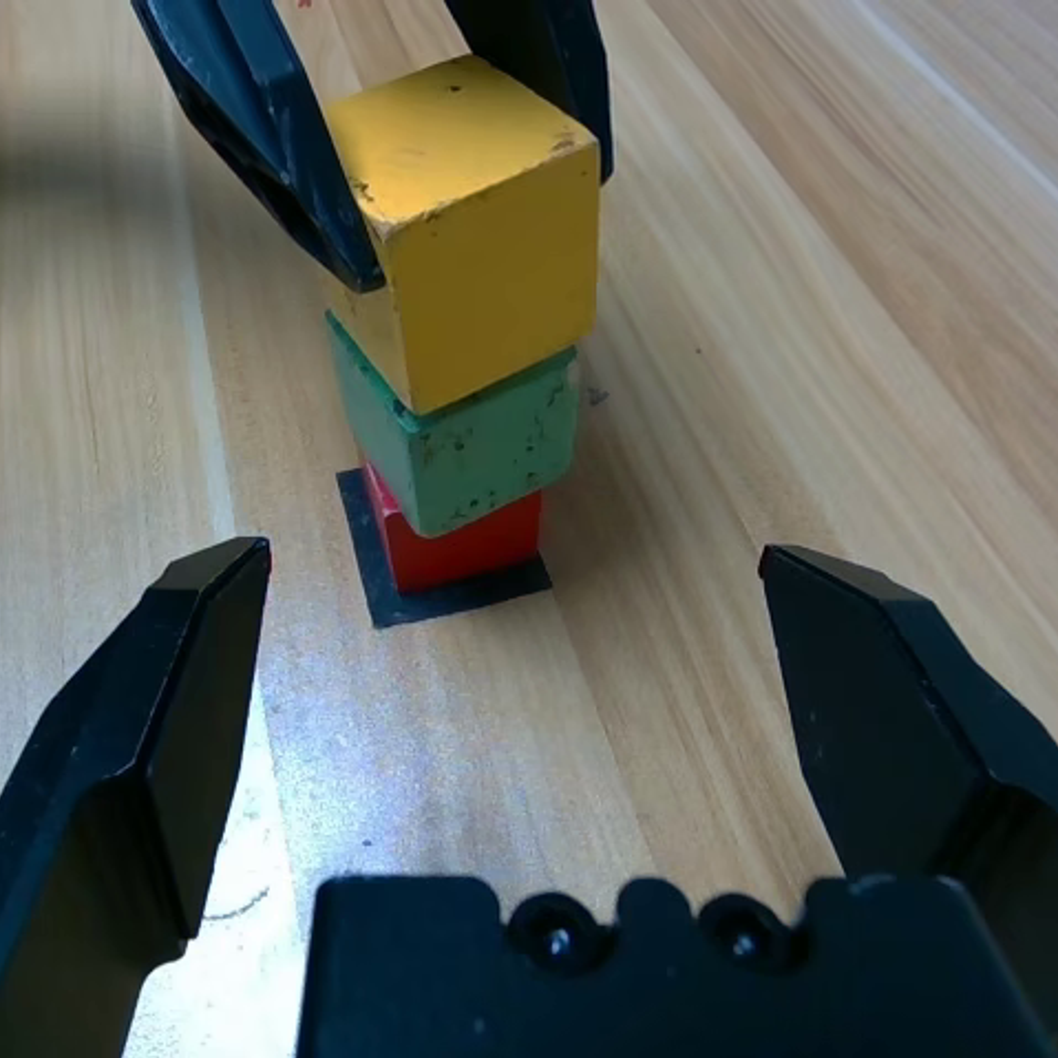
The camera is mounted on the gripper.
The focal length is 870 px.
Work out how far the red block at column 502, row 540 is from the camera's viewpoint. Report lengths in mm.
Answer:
That's 232 millimetres.
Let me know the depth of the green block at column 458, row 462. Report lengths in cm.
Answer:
That's 18.2 centimetres.
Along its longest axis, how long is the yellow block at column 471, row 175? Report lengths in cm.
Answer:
That's around 6.6 centimetres.
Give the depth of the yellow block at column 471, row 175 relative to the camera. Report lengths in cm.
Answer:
14.5 centimetres or so.
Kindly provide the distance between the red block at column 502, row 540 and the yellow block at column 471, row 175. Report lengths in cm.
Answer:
roughly 10.8 centimetres
